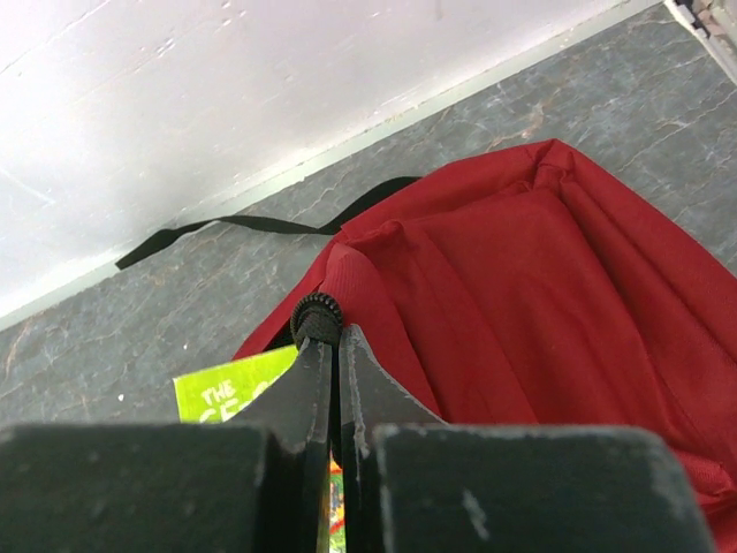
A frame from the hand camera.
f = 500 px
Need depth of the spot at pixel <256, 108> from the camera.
Somewhere near 18.0 inches.
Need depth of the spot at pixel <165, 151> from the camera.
Somewhere near 18.6 inches.
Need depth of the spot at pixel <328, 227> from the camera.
Somewhere near 19.3 inches.
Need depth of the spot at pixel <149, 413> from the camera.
Somewhere near 20.1 inches.
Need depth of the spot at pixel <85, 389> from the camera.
Somewhere near 21.7 inches.
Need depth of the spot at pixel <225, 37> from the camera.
Somewhere near 15.0 inches.
